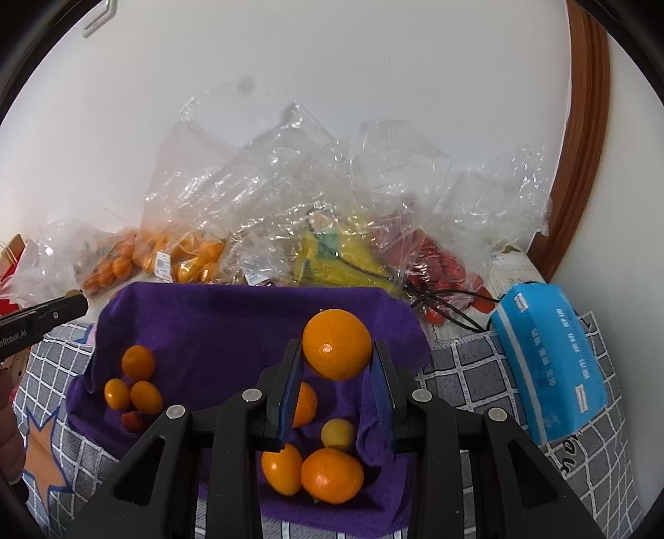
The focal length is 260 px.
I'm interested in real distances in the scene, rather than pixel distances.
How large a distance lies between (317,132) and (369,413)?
0.31 m

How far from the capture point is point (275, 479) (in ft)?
0.45

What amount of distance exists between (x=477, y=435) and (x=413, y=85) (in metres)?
0.36

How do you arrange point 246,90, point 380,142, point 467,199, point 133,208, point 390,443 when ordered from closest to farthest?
point 390,443, point 380,142, point 246,90, point 467,199, point 133,208

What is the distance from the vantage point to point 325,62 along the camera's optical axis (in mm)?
228

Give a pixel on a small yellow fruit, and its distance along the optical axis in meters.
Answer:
(337,433), 0.165 meters

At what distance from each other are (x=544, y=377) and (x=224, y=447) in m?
0.23

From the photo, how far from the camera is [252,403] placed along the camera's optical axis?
7.2 cm

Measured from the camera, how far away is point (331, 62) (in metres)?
0.23

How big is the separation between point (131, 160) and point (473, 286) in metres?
0.54

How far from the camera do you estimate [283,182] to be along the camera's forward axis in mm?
267

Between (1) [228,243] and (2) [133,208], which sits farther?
(2) [133,208]

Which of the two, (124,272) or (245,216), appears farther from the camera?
(124,272)

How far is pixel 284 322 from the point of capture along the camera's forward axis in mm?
260

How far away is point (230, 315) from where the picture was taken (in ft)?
0.87

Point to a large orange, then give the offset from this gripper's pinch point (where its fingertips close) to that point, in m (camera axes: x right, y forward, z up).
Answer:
[337, 350], offset (-0.001, -0.025, 0.008)

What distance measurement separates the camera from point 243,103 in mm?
258

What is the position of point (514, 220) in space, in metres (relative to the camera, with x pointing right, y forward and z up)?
(0.234, 0.271, 0.082)

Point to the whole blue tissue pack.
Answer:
(552, 361)

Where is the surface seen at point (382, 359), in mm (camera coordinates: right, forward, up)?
(18, 99, -31)
